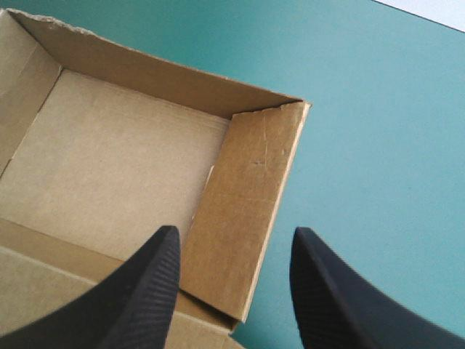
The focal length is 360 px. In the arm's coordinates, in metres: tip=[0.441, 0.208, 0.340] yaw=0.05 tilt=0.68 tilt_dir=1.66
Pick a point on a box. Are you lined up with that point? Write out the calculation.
Box: pixel (125, 142)
Going straight down, the gripper lands at: (237, 266)
Offset right in the image: about -0.125 m
Offset up in the image: about 0.128 m
Image right, in the arm's axes = (cos(yaw), sin(yaw)) = (cos(0.05), sin(0.05)) = (0.999, 0.050)
Image up, in the arm's axes = (-sin(yaw), cos(yaw)) = (-0.050, 0.999)
Move = offset right * image right + offset up * image up = -0.125 * (0.999, 0.050) + 0.128 * (-0.050, 0.999) = (-0.131, 0.122) m
Target = tip + move = (0.441, 0.208) + (-0.131, 0.122) = (0.310, 0.330) m
Distance to move = sqrt((-0.131)^2 + 0.122^2) = 0.179 m
Lined up (within 0.02 m)? 0.179 >= 0.02, so no
